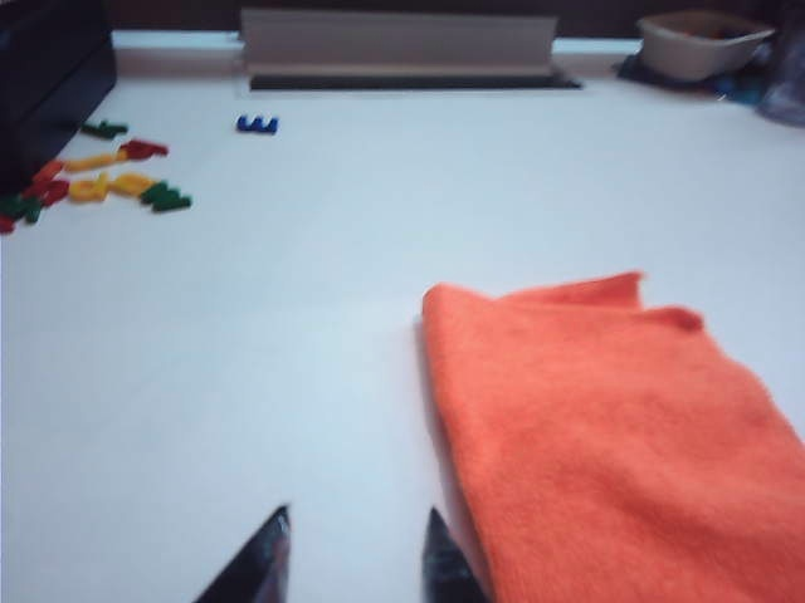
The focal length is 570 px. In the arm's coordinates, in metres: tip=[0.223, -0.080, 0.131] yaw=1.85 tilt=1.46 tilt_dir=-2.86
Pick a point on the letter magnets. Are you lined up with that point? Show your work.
Letter magnets: at (135, 185)
Where the gripper would land, going straight down: below the picture
Gap right in the picture ≈ -0.184 m
Gap up in the picture ≈ 0.311 m
Picture right, in the arm's axes = (cos(yaw), sin(yaw)) = (cos(1.85), sin(1.85)) = (-0.276, 0.961)
Picture up, in the arm's axes = (-sin(yaw), cos(yaw)) = (-0.961, -0.276)
Move = gap right × picture right + gap up × picture up = -0.184 × (-0.276, 0.961) + 0.311 × (-0.961, -0.276) = (-0.248, -0.263) m
Goal = tip + move = (0.223, -0.080) + (-0.248, -0.263) = (-0.025, -0.343) m
Length of the move = √((-0.248)² + (-0.263)²) = 0.361 m
Lined up (within 0.02 m)? 0.361 ≥ 0.02, so no
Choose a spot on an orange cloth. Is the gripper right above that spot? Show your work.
Orange cloth: at (604, 429)
Where the gripper would land, going straight down: below the picture
Gap right in the picture ≈ 0.091 m
Gap up in the picture ≈ 0.111 m
Picture right, in the arm's axes = (cos(yaw), sin(yaw)) = (cos(1.85), sin(1.85)) = (-0.276, 0.961)
Picture up, in the arm's axes = (-sin(yaw), cos(yaw)) = (-0.961, -0.276)
Move = gap right × picture right + gap up × picture up = 0.091 × (-0.276, 0.961) + 0.111 × (-0.961, -0.276) = (-0.132, 0.057) m
Goal = tip + move = (0.223, -0.080) + (-0.132, 0.057) = (0.091, -0.023) m
Length of the move = √((-0.132)² + 0.057²) = 0.144 m
Lined up (within 0.02 m)? 0.144 ≥ 0.02, so no
